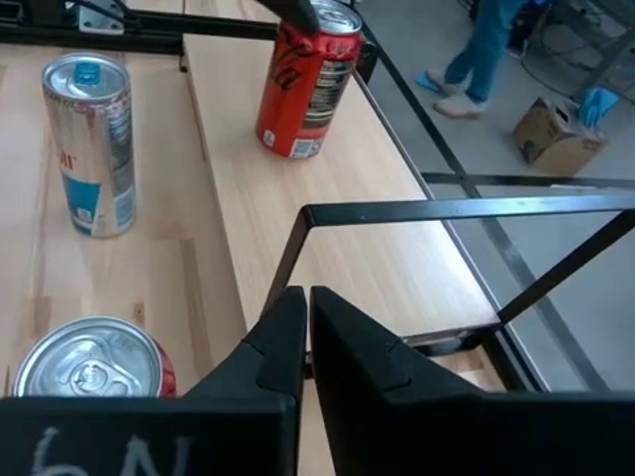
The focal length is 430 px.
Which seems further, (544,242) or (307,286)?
(544,242)

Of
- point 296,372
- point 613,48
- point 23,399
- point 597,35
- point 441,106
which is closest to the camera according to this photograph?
point 23,399

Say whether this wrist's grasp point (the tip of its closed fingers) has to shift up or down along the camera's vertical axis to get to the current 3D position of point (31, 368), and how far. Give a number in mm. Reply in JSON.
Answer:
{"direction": "down", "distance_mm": 33}

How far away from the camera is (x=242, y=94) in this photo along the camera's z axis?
1.445 ft

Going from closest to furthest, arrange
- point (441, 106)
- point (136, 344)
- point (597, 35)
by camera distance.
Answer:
point (136, 344) → point (441, 106) → point (597, 35)

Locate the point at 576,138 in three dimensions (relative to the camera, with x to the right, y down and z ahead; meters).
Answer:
(1.177, -0.459, 2.077)

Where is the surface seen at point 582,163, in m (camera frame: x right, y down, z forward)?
(1.276, -0.363, 2.200)

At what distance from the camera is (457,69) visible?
8.035 feet

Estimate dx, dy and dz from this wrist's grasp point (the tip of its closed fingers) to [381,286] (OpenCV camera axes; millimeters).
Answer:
(48, 19, 220)

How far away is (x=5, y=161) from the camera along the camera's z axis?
354 millimetres

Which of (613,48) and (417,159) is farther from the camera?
(613,48)

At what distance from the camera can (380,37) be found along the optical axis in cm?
277.6

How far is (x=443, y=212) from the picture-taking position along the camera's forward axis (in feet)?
0.615

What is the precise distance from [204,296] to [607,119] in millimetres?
3216

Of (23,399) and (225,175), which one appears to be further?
(225,175)

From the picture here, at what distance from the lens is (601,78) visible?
2716 mm

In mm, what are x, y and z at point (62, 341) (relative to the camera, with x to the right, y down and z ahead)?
(-104, 42, 164)

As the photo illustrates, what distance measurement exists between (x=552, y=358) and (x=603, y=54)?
2243 mm

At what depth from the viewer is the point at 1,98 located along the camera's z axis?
400 mm

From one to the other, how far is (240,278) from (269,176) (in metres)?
0.111

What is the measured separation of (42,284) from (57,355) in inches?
6.68

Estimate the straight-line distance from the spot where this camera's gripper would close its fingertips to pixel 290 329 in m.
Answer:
0.031

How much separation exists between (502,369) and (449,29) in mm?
3291

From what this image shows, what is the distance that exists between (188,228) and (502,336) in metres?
0.277

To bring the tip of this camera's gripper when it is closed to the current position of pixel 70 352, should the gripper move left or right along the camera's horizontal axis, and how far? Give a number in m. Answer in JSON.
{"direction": "left", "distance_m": 0.098}

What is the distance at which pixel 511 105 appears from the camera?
8.614 feet

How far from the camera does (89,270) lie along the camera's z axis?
31.6 centimetres
